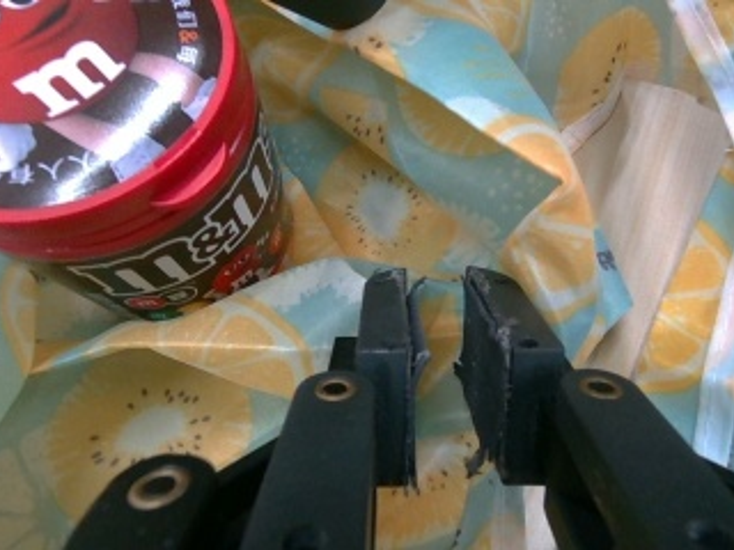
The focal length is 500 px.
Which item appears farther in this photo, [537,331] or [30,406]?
[30,406]

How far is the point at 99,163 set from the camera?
0.275ft

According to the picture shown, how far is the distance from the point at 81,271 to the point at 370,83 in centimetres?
6.5

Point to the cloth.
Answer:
(393,195)

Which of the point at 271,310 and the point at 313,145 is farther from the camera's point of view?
the point at 313,145

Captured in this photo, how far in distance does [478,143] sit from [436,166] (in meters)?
0.011

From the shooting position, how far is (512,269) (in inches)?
3.51

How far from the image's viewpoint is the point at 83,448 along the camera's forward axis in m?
0.101

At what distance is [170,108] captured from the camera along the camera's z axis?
87mm

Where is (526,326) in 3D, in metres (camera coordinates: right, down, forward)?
(0.024, 0.008, 0.074)

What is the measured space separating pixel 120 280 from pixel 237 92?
1.61 inches

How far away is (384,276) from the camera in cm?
9.5

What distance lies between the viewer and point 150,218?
0.091m

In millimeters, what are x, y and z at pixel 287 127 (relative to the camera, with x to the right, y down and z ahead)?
(-24, -45, 154)

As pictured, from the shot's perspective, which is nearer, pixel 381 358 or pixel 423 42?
pixel 381 358

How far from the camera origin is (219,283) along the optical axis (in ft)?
0.402

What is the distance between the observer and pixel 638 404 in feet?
0.198

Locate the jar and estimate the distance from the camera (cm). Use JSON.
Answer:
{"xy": [95, 147], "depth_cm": 8.4}

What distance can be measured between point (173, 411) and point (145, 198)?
0.162 ft
